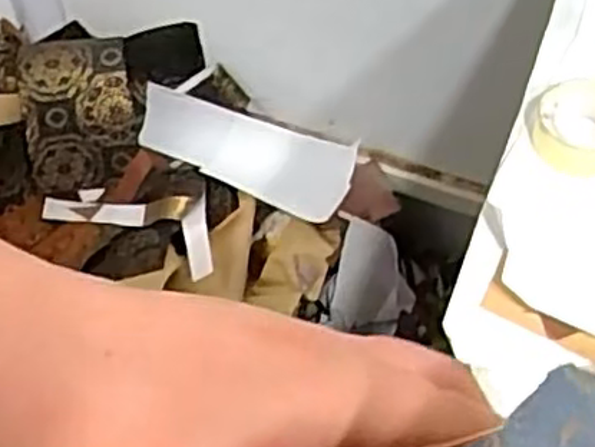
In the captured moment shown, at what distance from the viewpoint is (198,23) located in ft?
2.533

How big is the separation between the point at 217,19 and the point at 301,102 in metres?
0.103

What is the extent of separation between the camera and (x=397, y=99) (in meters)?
0.748

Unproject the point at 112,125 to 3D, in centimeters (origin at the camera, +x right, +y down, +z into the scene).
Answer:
(-15.8, -8.4, 78.5)

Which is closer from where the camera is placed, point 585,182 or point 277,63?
point 585,182

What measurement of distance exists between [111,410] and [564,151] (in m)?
0.249

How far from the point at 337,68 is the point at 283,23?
5.8cm

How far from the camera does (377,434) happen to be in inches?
7.98

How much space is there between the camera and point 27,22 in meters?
0.840

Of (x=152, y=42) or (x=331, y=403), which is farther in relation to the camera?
(x=152, y=42)

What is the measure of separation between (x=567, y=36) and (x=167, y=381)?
302 millimetres

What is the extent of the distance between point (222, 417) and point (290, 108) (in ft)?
2.083

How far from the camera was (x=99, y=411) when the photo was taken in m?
0.186

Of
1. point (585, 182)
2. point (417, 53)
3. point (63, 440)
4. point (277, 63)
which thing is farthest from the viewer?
point (277, 63)

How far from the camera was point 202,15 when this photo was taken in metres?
0.775

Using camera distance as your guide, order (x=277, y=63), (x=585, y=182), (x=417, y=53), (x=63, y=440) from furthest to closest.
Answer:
(x=277, y=63), (x=417, y=53), (x=585, y=182), (x=63, y=440)

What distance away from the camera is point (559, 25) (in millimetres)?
430

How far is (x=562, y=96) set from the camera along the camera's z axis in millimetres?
382

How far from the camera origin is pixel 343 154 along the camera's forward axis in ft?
2.550

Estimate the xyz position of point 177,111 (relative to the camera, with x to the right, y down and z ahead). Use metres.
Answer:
(-0.106, -0.100, 0.809)

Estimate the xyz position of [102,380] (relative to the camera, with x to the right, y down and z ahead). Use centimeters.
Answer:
(-3.9, 3.2, 18.8)

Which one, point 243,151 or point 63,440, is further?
point 243,151

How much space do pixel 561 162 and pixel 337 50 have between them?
15.41 inches
